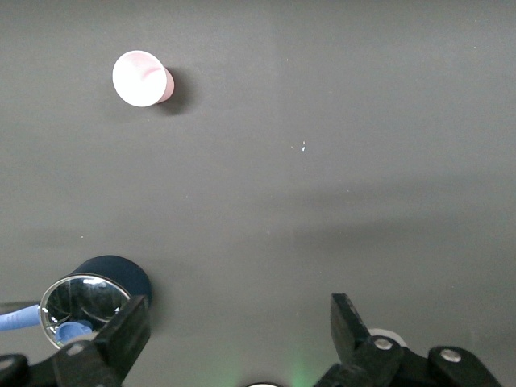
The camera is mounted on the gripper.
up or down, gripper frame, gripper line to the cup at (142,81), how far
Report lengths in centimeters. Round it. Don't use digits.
up twenty-one centimetres
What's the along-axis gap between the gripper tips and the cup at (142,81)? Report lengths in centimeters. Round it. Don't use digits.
thirty-two centimetres
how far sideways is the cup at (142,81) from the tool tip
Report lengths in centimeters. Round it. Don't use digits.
left seventeen centimetres
